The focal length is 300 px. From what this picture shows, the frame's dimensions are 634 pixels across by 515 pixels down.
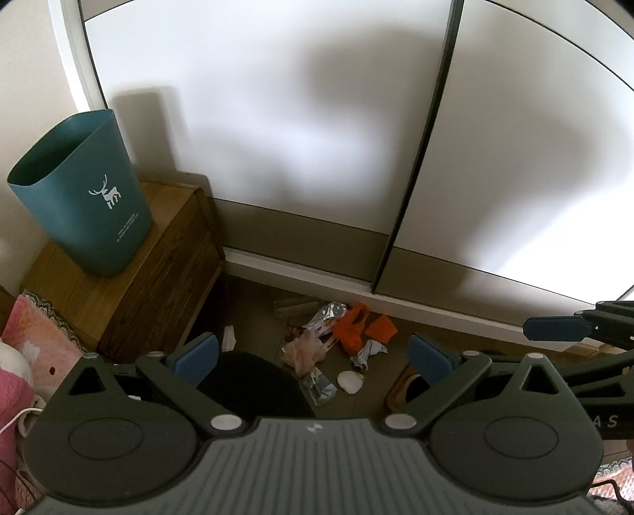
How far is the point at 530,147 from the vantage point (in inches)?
12.90

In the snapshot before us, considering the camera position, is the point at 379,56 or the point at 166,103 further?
the point at 166,103

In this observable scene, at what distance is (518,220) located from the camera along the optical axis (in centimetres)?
44.4

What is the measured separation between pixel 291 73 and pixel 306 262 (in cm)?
51.6

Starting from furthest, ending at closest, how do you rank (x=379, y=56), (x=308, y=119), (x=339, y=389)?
(x=339, y=389)
(x=308, y=119)
(x=379, y=56)

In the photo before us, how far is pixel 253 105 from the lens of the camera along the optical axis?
445 mm

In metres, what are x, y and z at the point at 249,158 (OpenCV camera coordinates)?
(-0.135, -0.204, 0.549)

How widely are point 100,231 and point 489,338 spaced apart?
3.269ft

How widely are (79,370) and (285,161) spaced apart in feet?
1.704

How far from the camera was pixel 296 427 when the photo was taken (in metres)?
0.057

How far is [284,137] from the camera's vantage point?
1.596 ft

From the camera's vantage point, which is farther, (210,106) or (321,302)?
(321,302)

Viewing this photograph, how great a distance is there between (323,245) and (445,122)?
0.429m

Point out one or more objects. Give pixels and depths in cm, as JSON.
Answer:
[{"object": "white tissue", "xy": [229, 337], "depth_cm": 76.3}, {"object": "teal bin", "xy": [85, 194], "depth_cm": 30.1}, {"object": "round white lid", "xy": [350, 381], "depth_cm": 71.1}, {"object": "brown slipper", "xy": [404, 390], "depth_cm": 67.1}, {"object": "silver foil wrapper", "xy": [327, 313], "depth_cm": 78.4}, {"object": "wooden nightstand", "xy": [131, 285], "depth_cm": 42.8}]

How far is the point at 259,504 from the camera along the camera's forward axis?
0.117 feet

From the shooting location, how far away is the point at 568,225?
40.3 cm

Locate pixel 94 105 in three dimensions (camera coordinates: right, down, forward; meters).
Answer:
(-0.526, -0.370, 0.473)

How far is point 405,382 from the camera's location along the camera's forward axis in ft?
2.270
